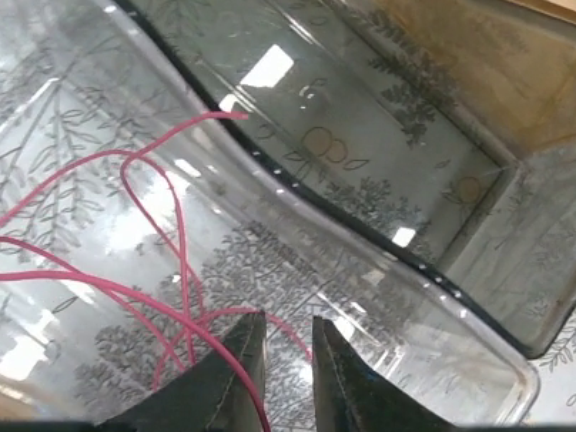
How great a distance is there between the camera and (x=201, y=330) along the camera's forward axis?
0.568ft

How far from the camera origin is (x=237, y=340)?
118 millimetres

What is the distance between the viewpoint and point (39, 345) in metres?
0.167

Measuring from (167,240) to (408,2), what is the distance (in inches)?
4.37

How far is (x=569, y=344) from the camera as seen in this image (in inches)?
8.32

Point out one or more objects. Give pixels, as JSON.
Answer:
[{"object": "thin pink wire", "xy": [180, 235]}]

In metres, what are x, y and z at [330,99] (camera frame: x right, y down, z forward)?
(0.015, -0.040, 0.197)

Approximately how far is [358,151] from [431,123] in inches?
1.21

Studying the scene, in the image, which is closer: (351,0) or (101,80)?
(101,80)

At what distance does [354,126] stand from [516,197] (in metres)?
0.064

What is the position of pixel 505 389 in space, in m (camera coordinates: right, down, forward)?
(0.055, 0.044, 0.137)

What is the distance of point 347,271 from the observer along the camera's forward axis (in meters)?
0.192

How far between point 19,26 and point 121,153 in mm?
48

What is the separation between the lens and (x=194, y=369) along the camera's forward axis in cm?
10.0

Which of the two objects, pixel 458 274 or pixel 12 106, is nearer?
pixel 12 106

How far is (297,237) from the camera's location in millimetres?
189

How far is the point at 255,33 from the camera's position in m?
0.192
